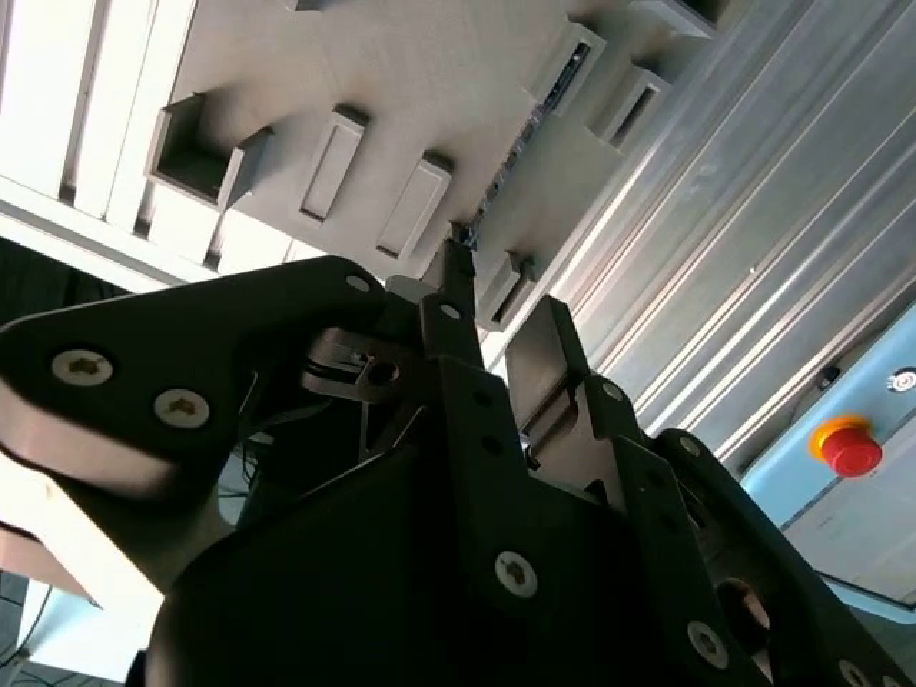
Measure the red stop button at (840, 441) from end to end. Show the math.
Actual span: about 3.6 cm
Endpoints: (830, 420), (857, 477)
Apparent span = sqrt((857 - 830)^2 + (477 - 420)^2) = 63 px
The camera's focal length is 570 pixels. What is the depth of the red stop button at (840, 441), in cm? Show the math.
Distance from the camera = focal length * actual span / apparent span = 570 * 3.6 / 63 = 32.6 cm
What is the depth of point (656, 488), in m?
0.095
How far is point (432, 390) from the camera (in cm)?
9.7
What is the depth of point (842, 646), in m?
0.086
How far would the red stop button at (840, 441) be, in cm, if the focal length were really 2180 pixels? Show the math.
Distance from the camera = focal length * actual span / apparent span = 2180 * 3.6 / 63 = 124.6 cm
